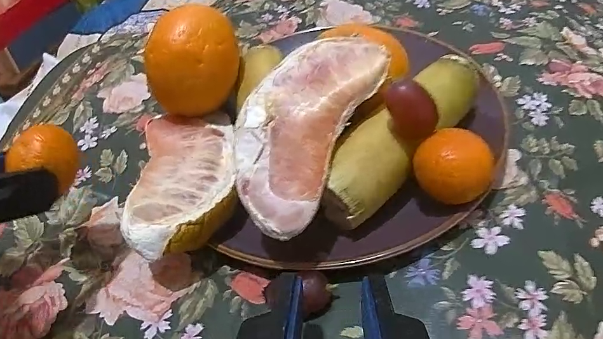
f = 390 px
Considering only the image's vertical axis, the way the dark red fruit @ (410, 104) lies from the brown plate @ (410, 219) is up.
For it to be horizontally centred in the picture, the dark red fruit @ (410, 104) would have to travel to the left.
